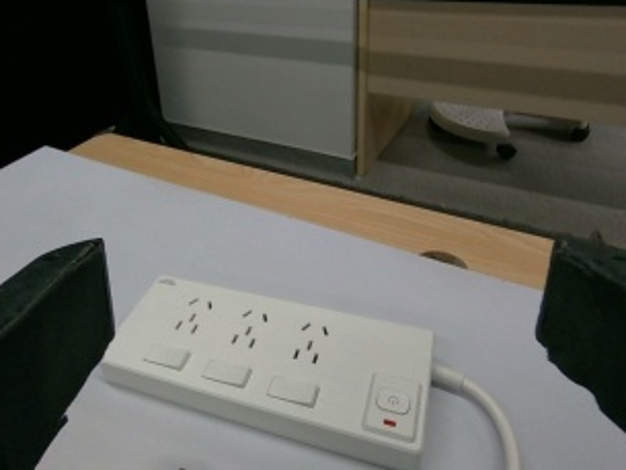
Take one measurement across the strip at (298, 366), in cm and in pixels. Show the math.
Actual span ≈ 20.9 cm
Edge pixels: (129, 316), (426, 405)
Apparent span = √((426 - 129)² + (405 - 316)²) = 310 px
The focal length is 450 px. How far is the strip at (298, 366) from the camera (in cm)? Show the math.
Depth = focal length · actual span / apparent span = 450 · 20.9 / 310 = 30.3 cm
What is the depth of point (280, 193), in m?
0.520
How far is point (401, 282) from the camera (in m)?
0.364
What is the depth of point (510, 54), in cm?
123.3
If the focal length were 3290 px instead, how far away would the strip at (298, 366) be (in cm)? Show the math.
Depth = focal length · actual span / apparent span = 3290 · 20.9 / 310 = 221.8 cm
